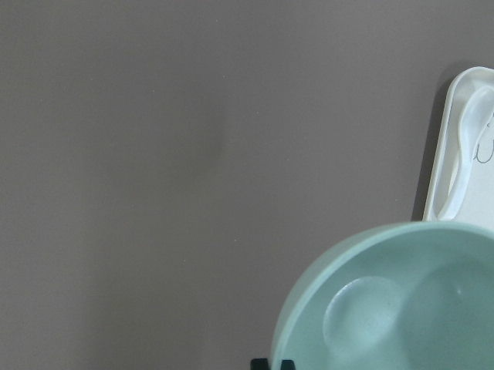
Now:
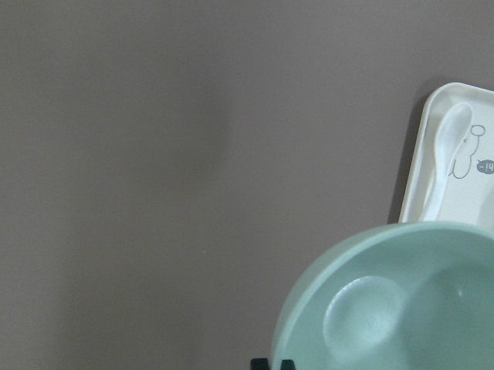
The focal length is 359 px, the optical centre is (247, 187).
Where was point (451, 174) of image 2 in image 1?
[476, 158]
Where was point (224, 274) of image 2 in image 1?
[254, 261]
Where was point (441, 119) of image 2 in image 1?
[465, 104]
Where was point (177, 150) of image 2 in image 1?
[207, 139]
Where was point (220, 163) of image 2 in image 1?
[249, 151]
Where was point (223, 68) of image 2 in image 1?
[251, 56]
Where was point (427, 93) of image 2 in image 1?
[450, 78]
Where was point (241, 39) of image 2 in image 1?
[268, 27]
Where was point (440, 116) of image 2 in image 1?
[463, 100]
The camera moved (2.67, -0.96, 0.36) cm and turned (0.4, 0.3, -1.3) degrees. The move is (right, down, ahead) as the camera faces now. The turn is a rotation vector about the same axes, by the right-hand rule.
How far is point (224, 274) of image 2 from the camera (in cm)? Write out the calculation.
In image 1: (254, 261)
Lens distortion: small
With the camera's turn undone = (254, 261) rotated by (-0.4, -0.3, 1.3) degrees = (250, 264)
Disparity in x = 250 − 224 = 26 px
Pixels from centre = 250 − 247 = 3 px
Depth = (focal length × move right − pixels from centre × move ahead) ÷ disparity = (359 × 2.67 − 3 × 0.36) ÷ 26 = (958.53 − 1.08) ÷ 26 = 957.45 ÷ 26 = 36.8 cm
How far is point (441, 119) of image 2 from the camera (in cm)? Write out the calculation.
In image 1: (465, 104)
Lens distortion: small
With the camera's turn undone = (465, 104) rotated by (-0.4, -0.3, 1.3) degrees = (464, 112)
Disparity in x = 464 − 441 = 23 px
Pixels from centre = 464 − 247 = 217 px
Depth = (focal length × move right − pixels from centre × move ahead) ÷ disparity = (359 × 2.67 − 217 × 0.36) ÷ 23 = (958.53 − 78.12) ÷ 23 = 880.41 ÷ 23 = 38.3 cm
